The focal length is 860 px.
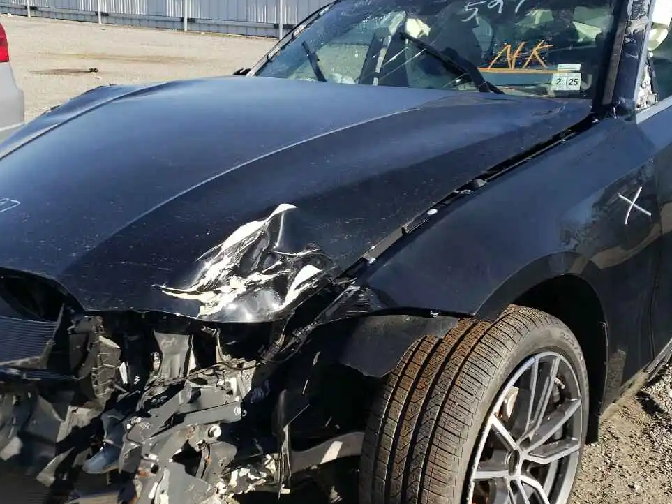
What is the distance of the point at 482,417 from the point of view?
2.15m

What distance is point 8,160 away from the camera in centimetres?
287

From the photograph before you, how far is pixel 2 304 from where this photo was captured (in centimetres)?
231

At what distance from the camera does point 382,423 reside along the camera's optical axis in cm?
214

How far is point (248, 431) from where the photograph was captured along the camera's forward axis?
211 cm

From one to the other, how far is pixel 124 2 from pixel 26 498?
22910mm

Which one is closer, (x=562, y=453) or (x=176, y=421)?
(x=176, y=421)

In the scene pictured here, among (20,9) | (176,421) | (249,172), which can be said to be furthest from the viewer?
(20,9)

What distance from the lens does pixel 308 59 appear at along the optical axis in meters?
3.74

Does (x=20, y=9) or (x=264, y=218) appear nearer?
(x=264, y=218)

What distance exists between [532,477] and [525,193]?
0.84 metres

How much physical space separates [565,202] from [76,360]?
4.50 ft

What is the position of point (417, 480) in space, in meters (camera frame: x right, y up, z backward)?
(0.20, -0.56, -2.10)

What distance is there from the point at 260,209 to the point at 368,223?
0.91ft

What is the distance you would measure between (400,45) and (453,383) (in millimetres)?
1732

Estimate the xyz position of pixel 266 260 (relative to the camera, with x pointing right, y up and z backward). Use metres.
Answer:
(-0.17, -0.02, -2.08)

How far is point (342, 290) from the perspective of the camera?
2.08 metres

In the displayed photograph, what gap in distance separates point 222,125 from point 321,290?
89 centimetres

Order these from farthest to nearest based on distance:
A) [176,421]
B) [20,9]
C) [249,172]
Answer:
1. [20,9]
2. [249,172]
3. [176,421]

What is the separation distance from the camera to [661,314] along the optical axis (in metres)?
2.89

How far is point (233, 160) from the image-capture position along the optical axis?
7.99 ft

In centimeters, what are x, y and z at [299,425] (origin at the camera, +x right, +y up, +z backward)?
(-10, -45, -221)

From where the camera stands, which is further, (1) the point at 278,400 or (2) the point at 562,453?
(2) the point at 562,453
